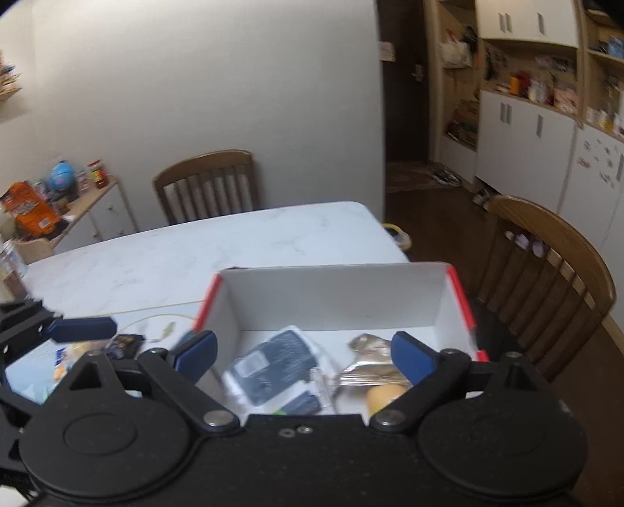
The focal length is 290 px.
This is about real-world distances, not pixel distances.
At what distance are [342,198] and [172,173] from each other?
808 mm

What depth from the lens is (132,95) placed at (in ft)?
3.079

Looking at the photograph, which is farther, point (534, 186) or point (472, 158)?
point (472, 158)

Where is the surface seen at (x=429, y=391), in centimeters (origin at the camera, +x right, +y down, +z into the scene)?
(3.4, 3.4, 6.9)

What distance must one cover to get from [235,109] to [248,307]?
1.029m

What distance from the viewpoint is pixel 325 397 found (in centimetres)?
28.8

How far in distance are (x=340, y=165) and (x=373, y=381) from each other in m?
1.173

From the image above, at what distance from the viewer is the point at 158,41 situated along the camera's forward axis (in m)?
0.815

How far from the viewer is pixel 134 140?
1065 millimetres

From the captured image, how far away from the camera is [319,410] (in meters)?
0.291

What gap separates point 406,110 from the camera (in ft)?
8.386

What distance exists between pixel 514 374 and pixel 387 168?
9.953ft

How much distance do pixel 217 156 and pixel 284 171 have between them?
314 millimetres

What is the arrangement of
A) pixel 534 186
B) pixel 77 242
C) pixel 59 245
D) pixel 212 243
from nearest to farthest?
pixel 212 243
pixel 59 245
pixel 77 242
pixel 534 186

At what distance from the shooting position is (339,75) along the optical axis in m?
1.037

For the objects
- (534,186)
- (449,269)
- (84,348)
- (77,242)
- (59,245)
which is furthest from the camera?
(534,186)

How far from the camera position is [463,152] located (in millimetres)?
2285

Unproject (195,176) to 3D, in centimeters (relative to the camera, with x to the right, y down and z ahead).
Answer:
(-49.7, -40.2, 119.1)

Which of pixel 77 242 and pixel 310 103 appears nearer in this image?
pixel 77 242

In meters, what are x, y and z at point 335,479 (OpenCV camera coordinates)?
(0.005, 0.035, 0.038)

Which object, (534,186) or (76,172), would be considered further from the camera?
(534,186)

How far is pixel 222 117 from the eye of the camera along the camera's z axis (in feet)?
3.569

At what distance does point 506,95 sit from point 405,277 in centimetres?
220.5
